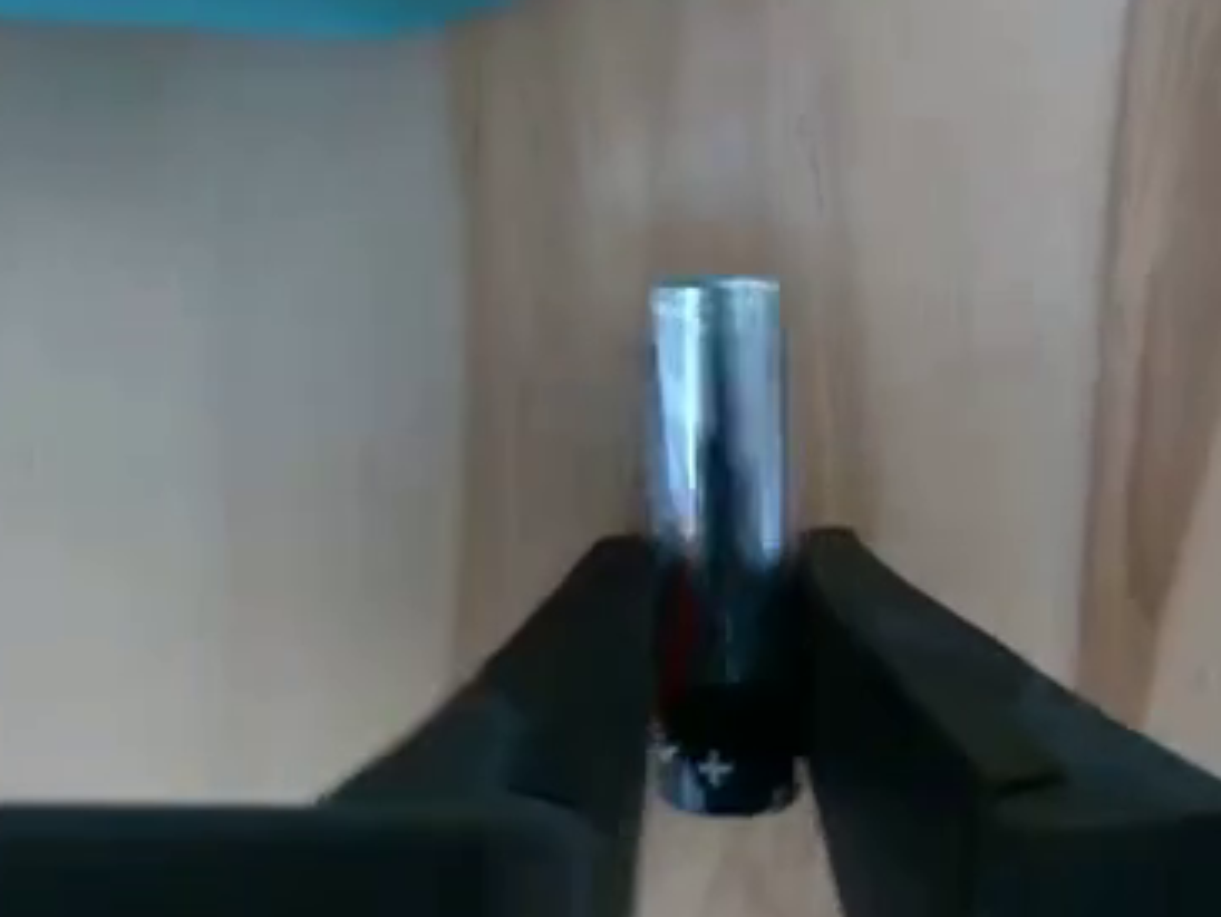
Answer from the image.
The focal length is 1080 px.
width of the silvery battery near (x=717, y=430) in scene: 1.2 centimeters
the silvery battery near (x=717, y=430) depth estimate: 9.0 centimeters
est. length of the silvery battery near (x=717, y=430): 4.3 centimeters
